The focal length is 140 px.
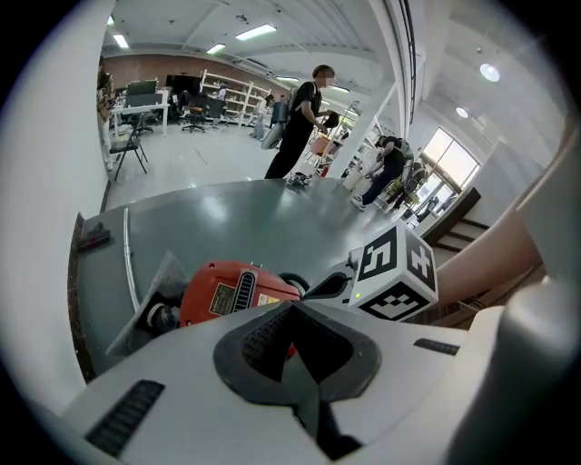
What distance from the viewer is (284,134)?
1.458 m

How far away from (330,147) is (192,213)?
371.7 cm

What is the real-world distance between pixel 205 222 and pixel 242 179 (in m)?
1.423

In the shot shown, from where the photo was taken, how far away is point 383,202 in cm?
357.7

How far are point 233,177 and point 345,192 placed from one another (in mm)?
2026

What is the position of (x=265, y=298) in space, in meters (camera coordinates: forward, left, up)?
(0.270, 0.053, -0.134)

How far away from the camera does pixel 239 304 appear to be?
0.220 meters

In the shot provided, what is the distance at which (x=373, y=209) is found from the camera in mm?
2586

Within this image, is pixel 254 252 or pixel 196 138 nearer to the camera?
pixel 254 252

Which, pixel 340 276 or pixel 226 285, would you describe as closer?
pixel 340 276

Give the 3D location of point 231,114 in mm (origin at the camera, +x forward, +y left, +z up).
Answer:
(4494, 2549, 5122)

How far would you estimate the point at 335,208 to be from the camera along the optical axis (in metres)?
1.774

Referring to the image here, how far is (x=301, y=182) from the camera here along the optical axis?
1.750 m

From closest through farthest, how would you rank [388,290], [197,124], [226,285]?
[388,290], [226,285], [197,124]

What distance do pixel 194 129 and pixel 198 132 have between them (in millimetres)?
367

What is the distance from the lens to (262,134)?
13.388 feet

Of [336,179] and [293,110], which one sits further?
[336,179]

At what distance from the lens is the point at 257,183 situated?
4.674 ft

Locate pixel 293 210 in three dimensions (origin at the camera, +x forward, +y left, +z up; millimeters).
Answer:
(1337, -29, 239)

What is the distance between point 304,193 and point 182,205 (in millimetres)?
1324

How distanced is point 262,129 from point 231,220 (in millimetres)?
4599

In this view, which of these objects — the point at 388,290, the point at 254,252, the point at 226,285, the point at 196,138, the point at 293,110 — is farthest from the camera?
the point at 196,138

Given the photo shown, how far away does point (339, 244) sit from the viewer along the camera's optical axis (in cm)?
124.3
